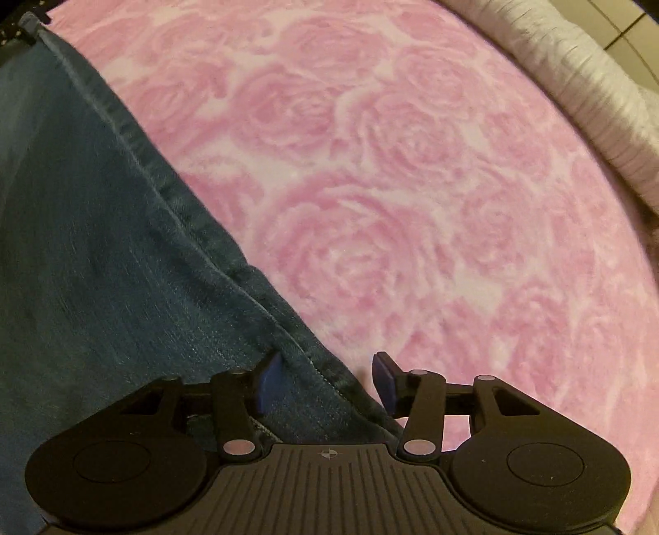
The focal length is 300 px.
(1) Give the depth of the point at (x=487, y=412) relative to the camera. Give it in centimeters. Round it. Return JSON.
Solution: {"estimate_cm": 7}
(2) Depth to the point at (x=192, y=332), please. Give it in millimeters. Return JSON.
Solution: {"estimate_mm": 156}
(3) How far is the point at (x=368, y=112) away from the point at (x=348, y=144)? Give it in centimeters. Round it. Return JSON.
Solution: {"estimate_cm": 4}
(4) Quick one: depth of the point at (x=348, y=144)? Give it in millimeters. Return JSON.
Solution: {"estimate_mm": 201}
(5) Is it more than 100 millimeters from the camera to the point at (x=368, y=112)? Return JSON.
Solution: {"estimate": true}
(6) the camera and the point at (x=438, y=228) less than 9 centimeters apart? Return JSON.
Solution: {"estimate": false}
